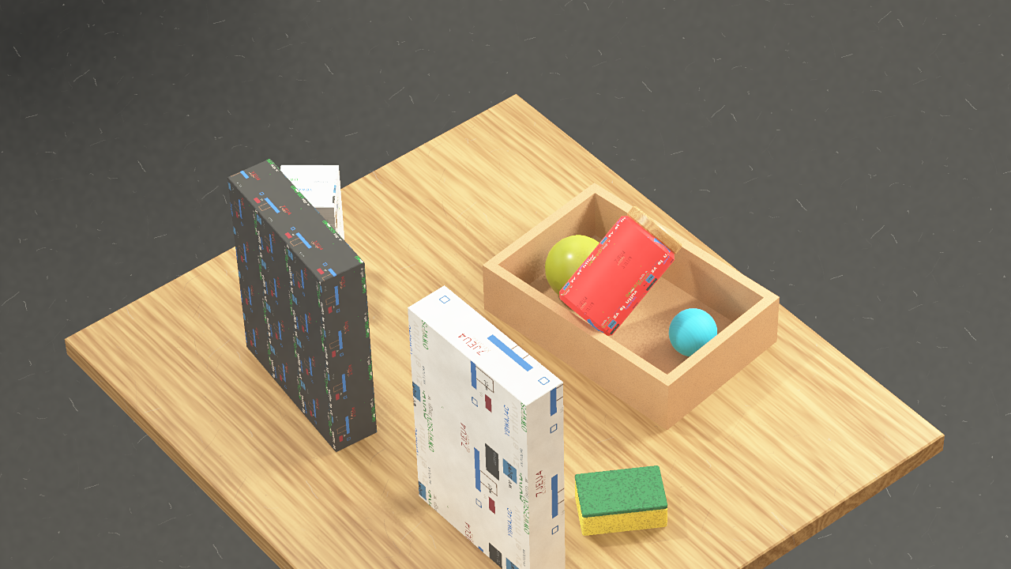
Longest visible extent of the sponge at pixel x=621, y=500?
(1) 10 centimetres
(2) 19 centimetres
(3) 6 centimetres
1
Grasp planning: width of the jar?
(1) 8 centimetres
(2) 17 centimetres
1
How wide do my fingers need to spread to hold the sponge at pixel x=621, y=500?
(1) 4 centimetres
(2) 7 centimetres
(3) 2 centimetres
2
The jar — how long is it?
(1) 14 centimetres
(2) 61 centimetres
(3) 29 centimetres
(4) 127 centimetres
1
